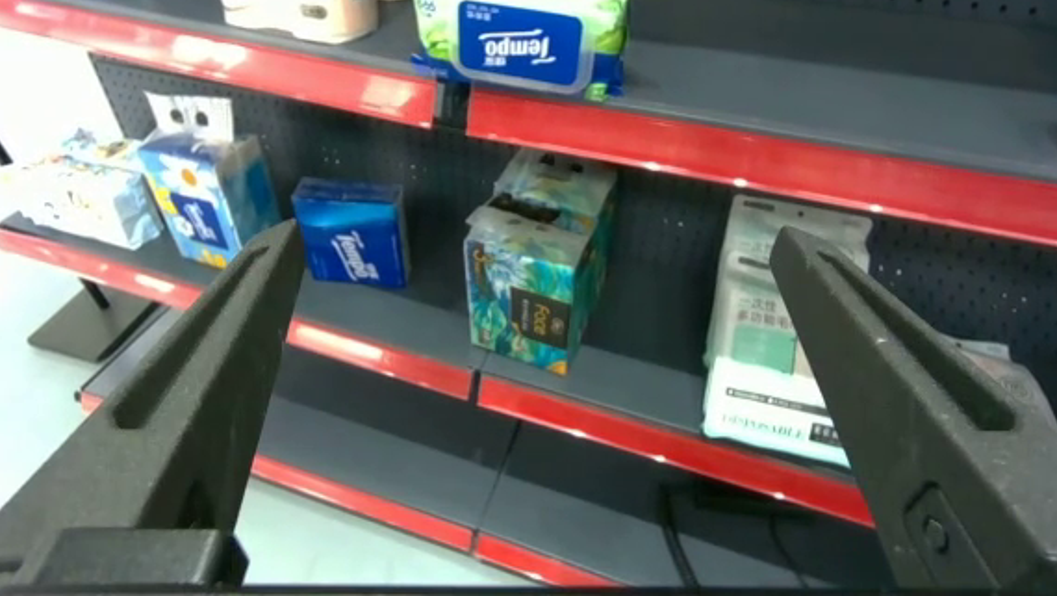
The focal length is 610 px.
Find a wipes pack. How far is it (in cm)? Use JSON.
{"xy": [523, 23], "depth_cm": 43.5}
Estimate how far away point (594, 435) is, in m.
0.717
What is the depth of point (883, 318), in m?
0.097
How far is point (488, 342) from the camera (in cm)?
76.3
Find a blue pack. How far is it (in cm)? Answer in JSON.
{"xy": [351, 218], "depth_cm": 78.5}
